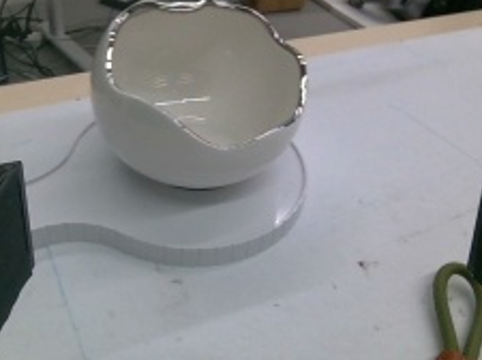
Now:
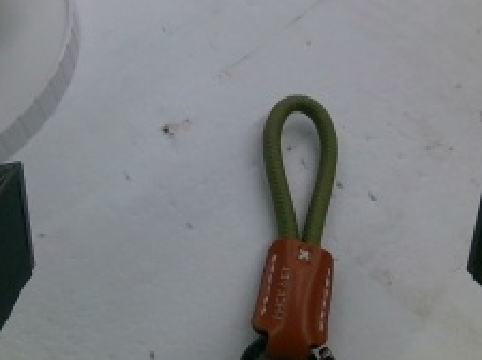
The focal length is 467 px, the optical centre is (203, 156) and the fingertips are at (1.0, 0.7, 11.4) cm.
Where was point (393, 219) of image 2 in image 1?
out of view
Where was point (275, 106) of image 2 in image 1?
[442, 266]
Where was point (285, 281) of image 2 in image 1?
out of view
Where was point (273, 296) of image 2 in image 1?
out of view
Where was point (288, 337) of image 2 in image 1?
out of view
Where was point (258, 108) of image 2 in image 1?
[427, 266]
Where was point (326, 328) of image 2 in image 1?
out of view
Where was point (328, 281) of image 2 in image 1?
out of view
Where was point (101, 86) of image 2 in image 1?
[318, 227]
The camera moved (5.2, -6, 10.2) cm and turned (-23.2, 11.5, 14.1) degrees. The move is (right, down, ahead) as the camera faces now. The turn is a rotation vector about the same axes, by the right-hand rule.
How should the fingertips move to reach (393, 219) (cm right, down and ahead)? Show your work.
In image 1: out of view, so can't triangulate
Depth ≈ 18.3 cm
Right of the camera = (x − centre x) × depth / focal length = (393 − 203) × 18.3 / 467 = 7.4 cm
Down from the camera = (y − centre y) × depth / focal length = (219 − 156) × 18.3 / 467 = 2.5 cm
From the fingertips = (right, down, depth) − fingertips = (7.4, 2.5, 18.3) − (1.0, 0.7, 11.4) = (6.4, 1.8, 6.9) cm
If I closed now, would that point be between the fingertips? no
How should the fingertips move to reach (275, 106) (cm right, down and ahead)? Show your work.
In image 1: (442, 266)
Lens distortion: small
Corrected for the turn = (442, 266) rotated by (23.2, -11.5, -14.1) degrees = (330, 28)
Disparity in y = 28 − 106 = -78 px
Pixels from centre = 28 − 156 = -128 px
Depth = (focal length × move down − pixels from centre × move ahead) / disparity = (467 × (-6) − (-128) × 10.2) / (-78) = (-2802 − (-1305.6)) / (-78) = -1496.4 / (-78) = 19.2 cm
Right of the camera = (x − centre x) × depth / focal length = (275 − 203) × 19.2 / 467 = 3.0 cm
Down from the camera = (y − centre y) × depth / focal length = (106 − 156) × 19.2 / 467 = -2.1 cm
From the fingertips = (right, down, depth) − fingertips = (3.0, -2.1, 19.2) − (1.0, 0.7, 11.4) = (2.0, -2.8, 7.8) cm
If I closed now, would that point be between the fingertips? no
